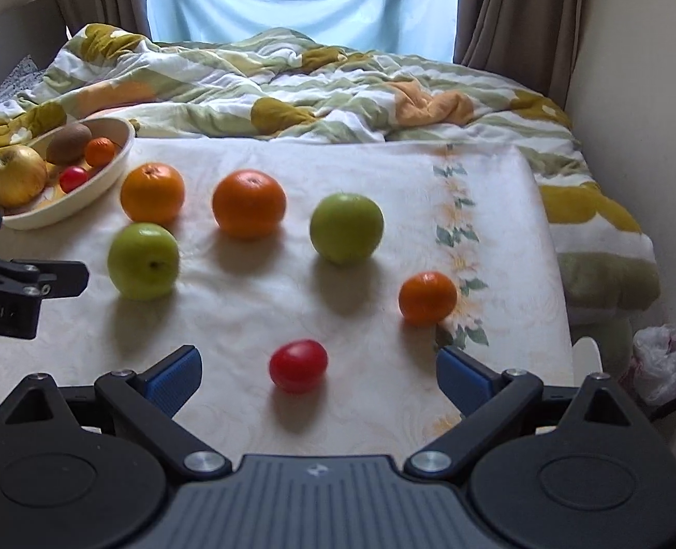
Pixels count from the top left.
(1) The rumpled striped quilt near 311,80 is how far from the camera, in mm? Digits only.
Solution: 960
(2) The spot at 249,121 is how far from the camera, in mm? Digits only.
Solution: 742
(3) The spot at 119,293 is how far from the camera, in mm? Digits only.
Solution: 253
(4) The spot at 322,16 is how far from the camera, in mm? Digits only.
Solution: 1272
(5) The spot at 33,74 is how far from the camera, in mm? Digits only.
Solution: 989
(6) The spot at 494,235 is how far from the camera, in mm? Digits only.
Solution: 300
